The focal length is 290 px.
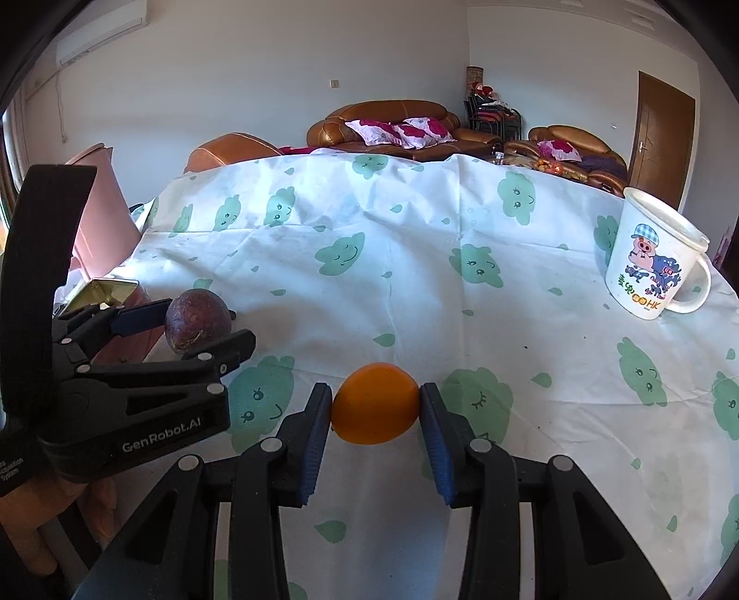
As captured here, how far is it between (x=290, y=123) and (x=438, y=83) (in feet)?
7.228

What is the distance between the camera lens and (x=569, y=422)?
0.405ft

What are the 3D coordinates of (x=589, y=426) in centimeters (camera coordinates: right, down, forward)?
(12.4, 6.2, 11.9)

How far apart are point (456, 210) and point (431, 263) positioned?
0.319 feet

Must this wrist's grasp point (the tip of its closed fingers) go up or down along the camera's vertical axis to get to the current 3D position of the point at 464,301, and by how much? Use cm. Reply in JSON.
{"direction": "up", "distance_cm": 4.8}

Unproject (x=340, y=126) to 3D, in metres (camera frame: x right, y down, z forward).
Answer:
(-0.292, -1.701, 2.093)

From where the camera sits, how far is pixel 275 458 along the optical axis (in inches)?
2.67

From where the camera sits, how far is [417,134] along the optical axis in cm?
227.7

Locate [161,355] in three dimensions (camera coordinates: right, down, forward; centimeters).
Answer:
(-16.9, 3.0, 17.9)

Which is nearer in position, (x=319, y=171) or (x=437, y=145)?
(x=319, y=171)

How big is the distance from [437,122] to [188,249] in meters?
3.180

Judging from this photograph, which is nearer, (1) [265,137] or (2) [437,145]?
(1) [265,137]

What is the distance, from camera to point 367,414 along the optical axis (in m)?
0.109

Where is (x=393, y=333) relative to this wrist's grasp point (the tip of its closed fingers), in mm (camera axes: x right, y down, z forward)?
(12, -27, 54)

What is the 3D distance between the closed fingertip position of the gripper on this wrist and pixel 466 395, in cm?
4.7

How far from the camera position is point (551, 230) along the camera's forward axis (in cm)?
25.0

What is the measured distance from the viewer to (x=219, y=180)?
0.359 meters

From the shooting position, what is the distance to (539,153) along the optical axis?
2.363 m

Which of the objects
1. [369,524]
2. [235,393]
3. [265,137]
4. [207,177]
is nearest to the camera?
[369,524]

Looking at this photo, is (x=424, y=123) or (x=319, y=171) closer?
(x=319, y=171)

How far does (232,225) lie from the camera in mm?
335

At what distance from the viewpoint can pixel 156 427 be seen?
0.070m

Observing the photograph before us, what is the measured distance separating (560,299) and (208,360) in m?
0.245

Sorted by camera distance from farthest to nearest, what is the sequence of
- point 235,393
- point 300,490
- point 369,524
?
point 235,393
point 369,524
point 300,490

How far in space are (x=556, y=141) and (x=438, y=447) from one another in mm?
3734

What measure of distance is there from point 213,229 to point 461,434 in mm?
397

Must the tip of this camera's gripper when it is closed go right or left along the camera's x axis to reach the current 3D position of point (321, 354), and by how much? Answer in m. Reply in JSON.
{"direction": "left", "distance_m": 0.033}
